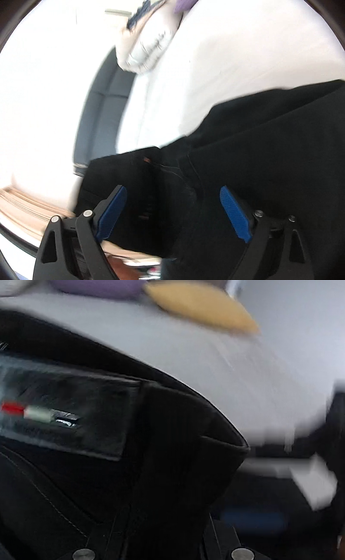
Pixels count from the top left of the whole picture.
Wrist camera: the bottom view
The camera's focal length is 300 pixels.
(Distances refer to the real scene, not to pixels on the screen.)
spatial distance the spot at pixel (198, 506) to the spot at pixel (176, 515): 0.7 cm.
the spot at pixel (198, 506) camera distance: 8.8 cm.
the spot at pixel (176, 515) or the spot at pixel (165, 358) in front: The spot at pixel (176, 515).
point-to-point distance the spot at pixel (100, 288)–the spot at pixel (134, 547): 138.5 cm.
